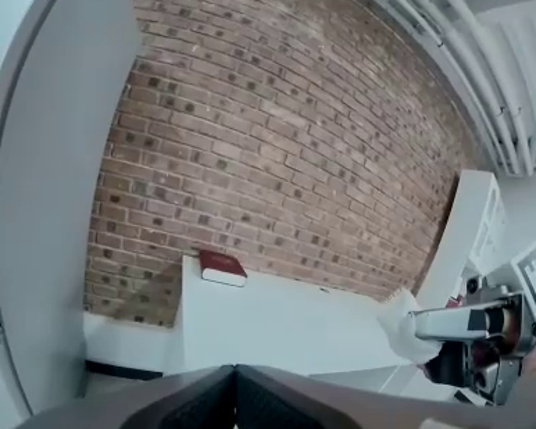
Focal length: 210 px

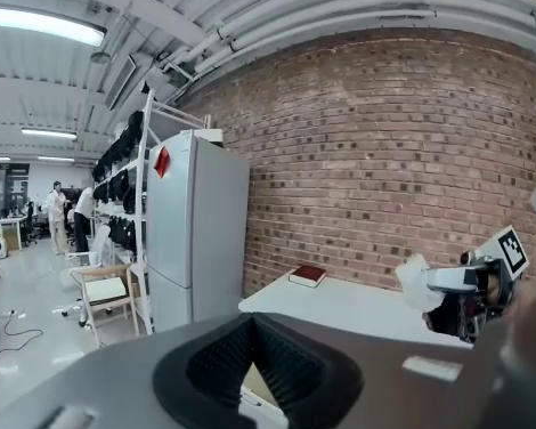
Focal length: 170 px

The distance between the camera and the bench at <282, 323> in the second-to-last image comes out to 56.3 cm.
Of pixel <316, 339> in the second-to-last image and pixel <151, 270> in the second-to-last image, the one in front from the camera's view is pixel <316, 339> in the second-to-last image.
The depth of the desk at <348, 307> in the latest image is 68.0 cm.
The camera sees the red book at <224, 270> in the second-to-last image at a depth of 69.6 cm.
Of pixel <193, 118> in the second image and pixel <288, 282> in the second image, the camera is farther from pixel <193, 118> in the second image.
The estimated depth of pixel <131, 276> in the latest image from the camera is 105.9 cm.
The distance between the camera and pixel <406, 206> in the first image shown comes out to 131.5 cm.
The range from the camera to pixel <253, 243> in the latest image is 132.5 cm.
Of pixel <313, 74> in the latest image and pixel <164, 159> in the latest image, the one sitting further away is pixel <313, 74> in the latest image.
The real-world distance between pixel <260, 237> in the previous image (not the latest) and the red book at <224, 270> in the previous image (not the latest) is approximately 29.2 cm.
